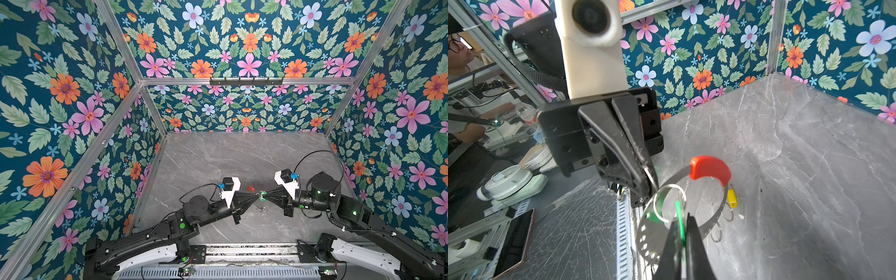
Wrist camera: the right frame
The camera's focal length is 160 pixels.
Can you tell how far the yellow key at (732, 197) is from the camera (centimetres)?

41.5cm

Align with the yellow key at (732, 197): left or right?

right

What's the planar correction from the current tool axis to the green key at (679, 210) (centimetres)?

0.1cm left, 1.0cm up

